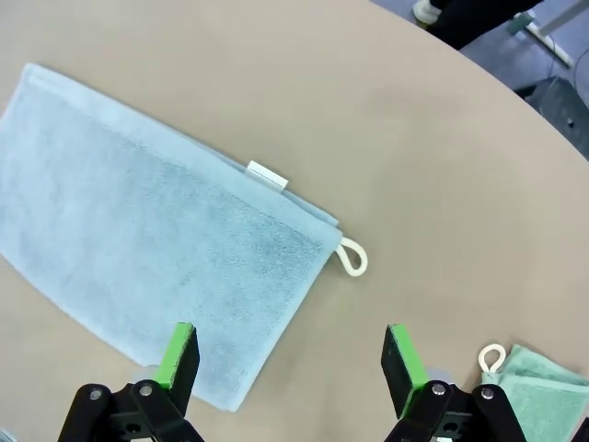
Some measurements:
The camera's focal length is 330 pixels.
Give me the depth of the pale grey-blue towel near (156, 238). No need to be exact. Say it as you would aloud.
Twenty-four centimetres.
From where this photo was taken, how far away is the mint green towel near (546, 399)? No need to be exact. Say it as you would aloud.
Twenty-four centimetres.
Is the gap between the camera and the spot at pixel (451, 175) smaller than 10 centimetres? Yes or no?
No.
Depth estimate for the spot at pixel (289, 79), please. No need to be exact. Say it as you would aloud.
Twenty-four centimetres.
